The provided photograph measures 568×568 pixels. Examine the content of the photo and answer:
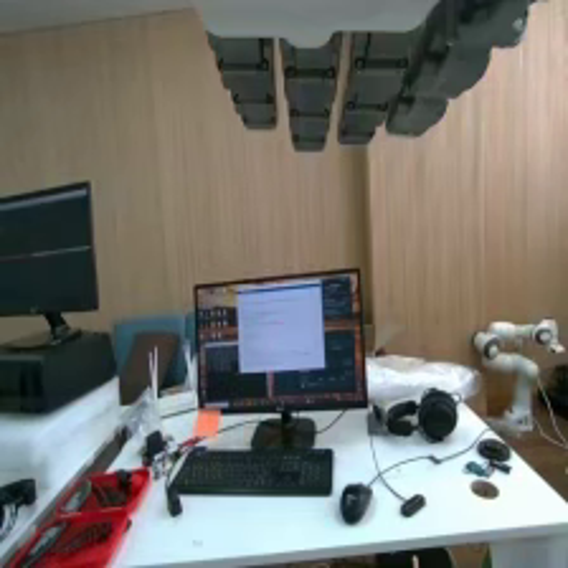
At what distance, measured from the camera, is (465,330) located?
2.62 meters

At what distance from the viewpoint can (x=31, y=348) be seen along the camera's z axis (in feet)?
3.73

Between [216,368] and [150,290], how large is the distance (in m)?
1.83

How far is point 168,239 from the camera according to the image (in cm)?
273.3

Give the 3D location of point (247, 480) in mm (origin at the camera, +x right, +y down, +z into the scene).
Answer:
(-109, 401, 931)

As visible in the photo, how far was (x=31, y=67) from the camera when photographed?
265.6 cm

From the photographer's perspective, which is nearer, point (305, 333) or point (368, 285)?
point (305, 333)

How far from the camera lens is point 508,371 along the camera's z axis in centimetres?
242.9

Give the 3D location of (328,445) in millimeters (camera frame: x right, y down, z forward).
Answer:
(125, 375, 1065)

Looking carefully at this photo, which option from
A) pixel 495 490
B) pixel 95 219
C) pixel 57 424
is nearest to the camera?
pixel 495 490

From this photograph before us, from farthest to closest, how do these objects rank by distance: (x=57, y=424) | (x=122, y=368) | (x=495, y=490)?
1. (x=122, y=368)
2. (x=57, y=424)
3. (x=495, y=490)

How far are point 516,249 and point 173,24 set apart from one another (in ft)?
9.57

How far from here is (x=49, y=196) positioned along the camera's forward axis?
110.9 centimetres

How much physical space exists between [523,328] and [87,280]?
2723 mm

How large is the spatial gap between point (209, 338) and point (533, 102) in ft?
9.15

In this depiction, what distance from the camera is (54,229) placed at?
1.11 metres

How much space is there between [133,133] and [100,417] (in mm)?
1978

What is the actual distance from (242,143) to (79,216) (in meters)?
1.76

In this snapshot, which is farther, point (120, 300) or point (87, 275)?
point (120, 300)

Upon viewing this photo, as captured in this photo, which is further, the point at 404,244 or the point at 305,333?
the point at 404,244

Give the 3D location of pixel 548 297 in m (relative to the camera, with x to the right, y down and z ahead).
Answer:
(2.016, 0.088, 2.657)

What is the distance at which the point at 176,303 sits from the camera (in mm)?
2760

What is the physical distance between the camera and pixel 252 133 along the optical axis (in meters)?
2.70
